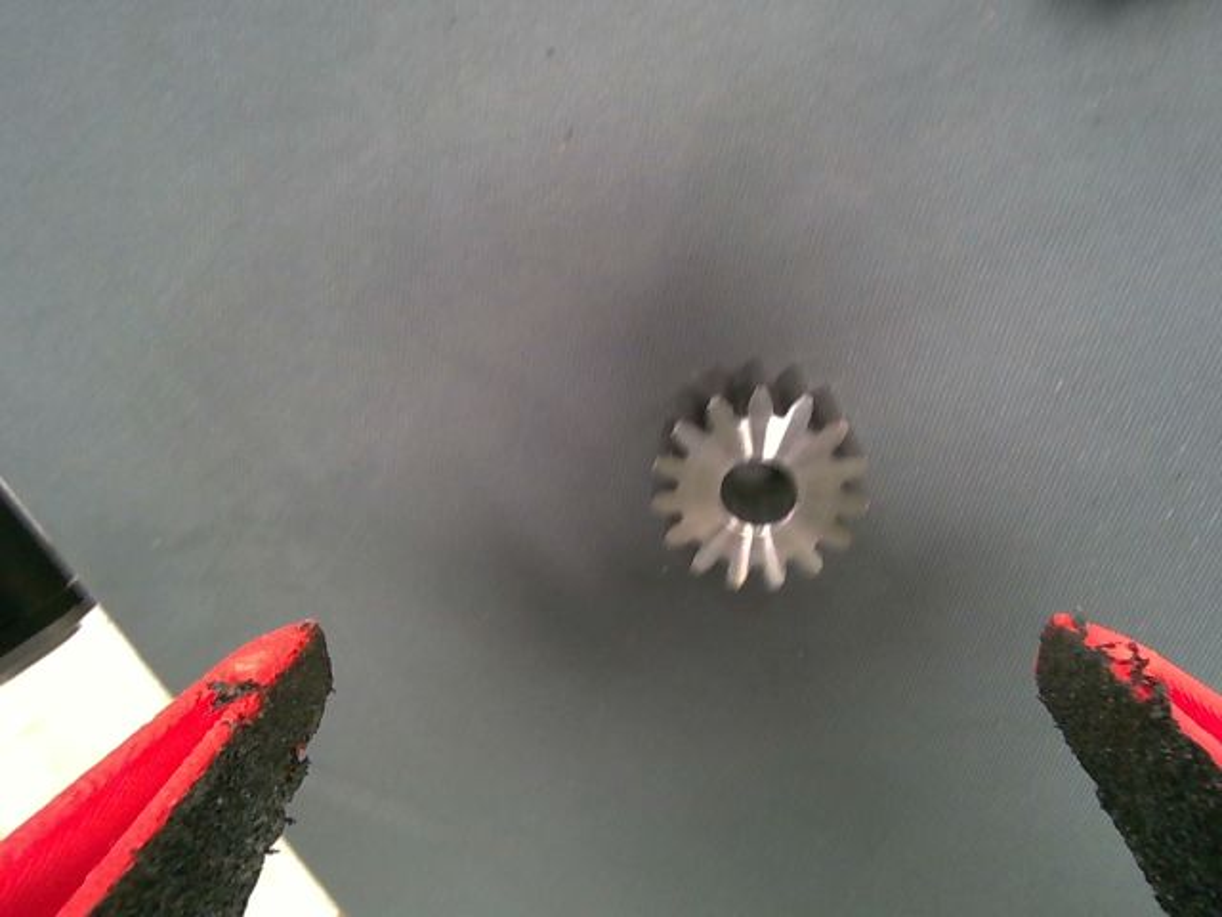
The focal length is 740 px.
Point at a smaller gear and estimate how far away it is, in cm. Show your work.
Location: (766, 491)
Edge pixels: (759, 384), (759, 572)
Apparent size = 572 - 384 = 188 px
Actual size ~ 4.0 cm
Distance from the camera = focal length * actual size / apparent size = 740 * 4.0 / 188 = 15.7 cm
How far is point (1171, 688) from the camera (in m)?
0.076
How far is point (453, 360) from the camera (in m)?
0.158
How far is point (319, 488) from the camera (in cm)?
18.3
